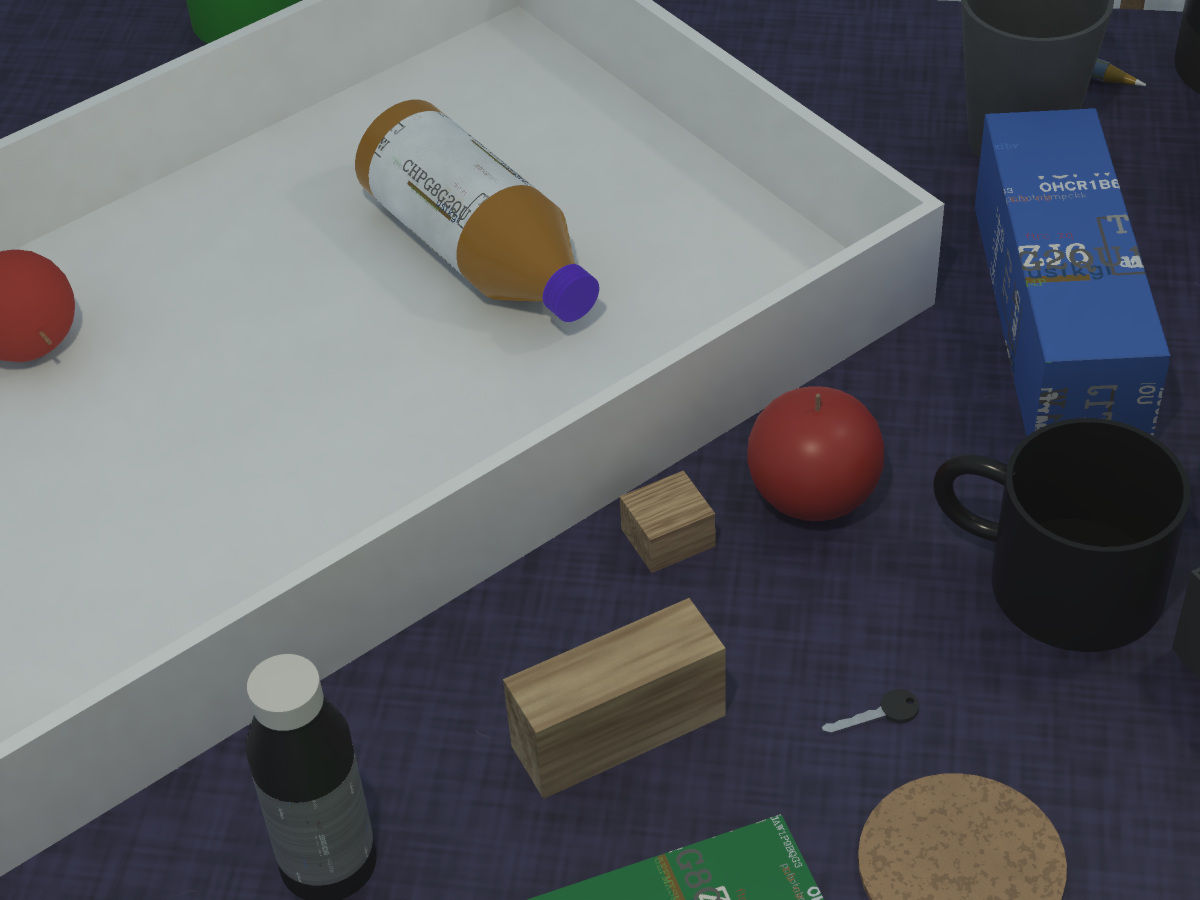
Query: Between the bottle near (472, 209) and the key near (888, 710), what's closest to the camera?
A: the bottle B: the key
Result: B
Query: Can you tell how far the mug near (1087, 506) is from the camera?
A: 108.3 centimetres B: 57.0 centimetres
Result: A
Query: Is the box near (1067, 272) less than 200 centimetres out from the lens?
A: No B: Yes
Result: B
